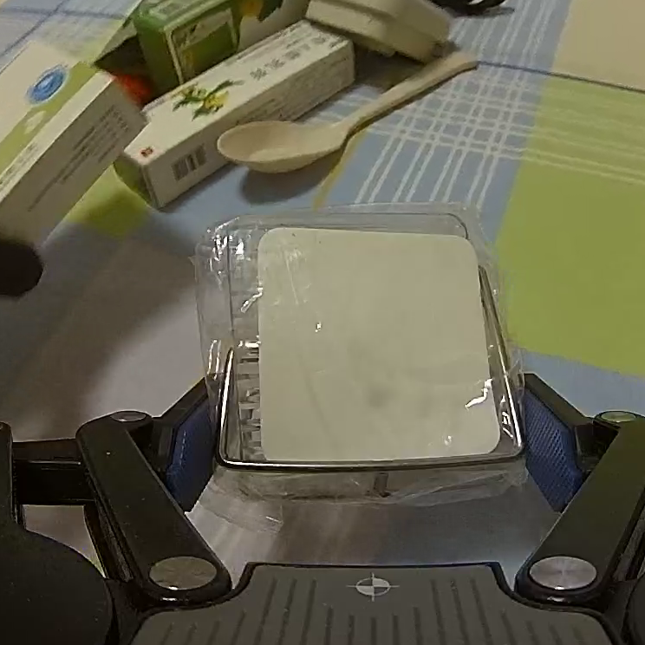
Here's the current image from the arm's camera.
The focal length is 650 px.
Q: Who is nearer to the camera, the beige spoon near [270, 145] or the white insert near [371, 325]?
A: The white insert
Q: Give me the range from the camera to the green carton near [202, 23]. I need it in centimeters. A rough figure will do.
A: Approx. 30 cm
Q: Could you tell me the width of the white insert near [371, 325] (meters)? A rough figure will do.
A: Approx. 0.05 m
